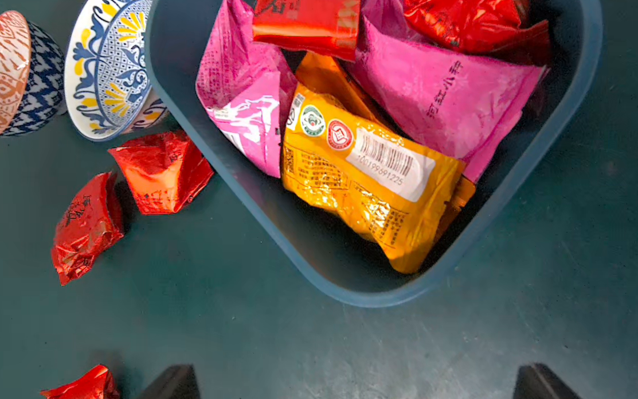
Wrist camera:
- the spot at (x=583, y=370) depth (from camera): 184 mm
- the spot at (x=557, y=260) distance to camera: 191 mm
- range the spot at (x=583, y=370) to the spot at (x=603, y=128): 110 mm
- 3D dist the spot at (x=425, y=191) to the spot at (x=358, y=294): 52 mm
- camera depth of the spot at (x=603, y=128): 184 mm
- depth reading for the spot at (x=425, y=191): 172 mm
